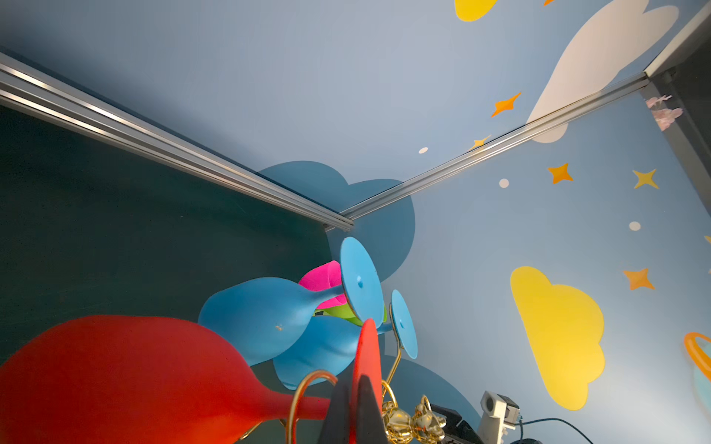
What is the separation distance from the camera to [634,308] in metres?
0.610

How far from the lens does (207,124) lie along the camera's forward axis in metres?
0.383

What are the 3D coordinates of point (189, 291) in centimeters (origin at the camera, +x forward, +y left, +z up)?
(39.3, 25.2, -6.4)

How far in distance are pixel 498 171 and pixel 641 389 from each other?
0.602m

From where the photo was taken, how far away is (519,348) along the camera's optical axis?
699 mm

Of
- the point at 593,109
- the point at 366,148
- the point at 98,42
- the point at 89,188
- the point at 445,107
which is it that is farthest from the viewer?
the point at 593,109

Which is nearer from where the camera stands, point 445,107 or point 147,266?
point 147,266

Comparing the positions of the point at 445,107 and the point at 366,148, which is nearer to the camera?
the point at 445,107

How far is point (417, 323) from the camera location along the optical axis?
32.03 inches

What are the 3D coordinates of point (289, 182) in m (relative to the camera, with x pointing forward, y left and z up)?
(0.620, 0.153, 0.149)

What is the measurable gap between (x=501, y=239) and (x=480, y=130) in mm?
294

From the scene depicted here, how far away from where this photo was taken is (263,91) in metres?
0.357

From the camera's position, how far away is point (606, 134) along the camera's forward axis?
2.127 ft

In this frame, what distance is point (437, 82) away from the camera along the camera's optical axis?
0.440 m

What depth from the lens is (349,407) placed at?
0.080 m

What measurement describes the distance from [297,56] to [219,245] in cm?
32.4

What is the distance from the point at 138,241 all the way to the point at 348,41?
1.248 feet

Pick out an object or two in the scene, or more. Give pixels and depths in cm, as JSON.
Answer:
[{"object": "red foot disc", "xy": [367, 353], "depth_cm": 11.1}]
